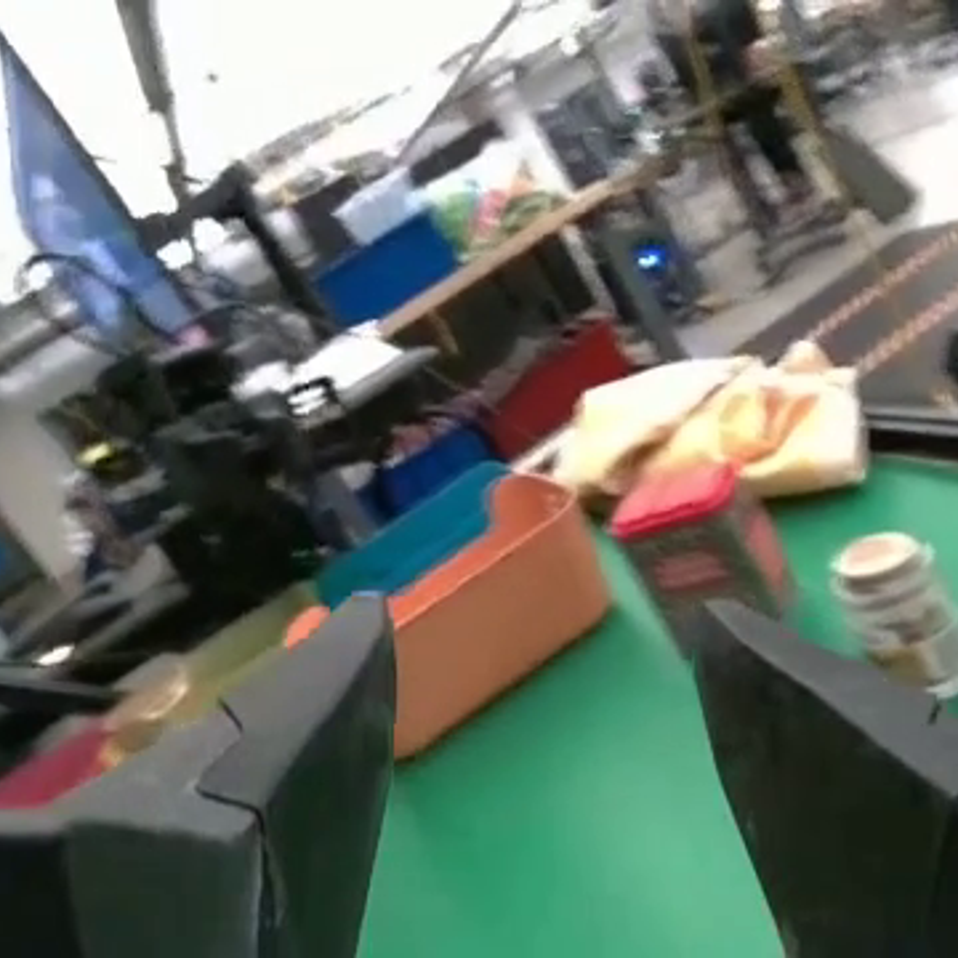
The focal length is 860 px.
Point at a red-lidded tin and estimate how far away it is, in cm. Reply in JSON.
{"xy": [690, 528], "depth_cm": 41.3}
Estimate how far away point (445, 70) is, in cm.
457.7
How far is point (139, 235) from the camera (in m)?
1.116
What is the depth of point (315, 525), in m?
0.741
